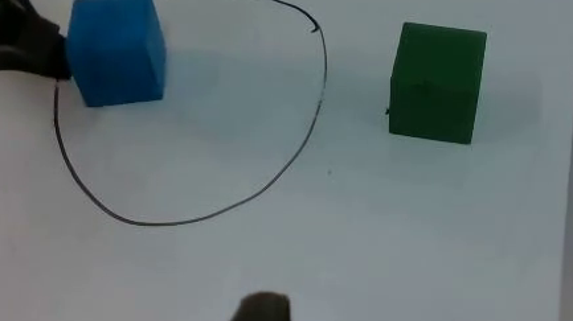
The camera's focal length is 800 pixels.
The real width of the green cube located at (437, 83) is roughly 5cm.
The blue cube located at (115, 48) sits 48cm from the camera.
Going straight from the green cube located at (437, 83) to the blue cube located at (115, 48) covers 19cm.
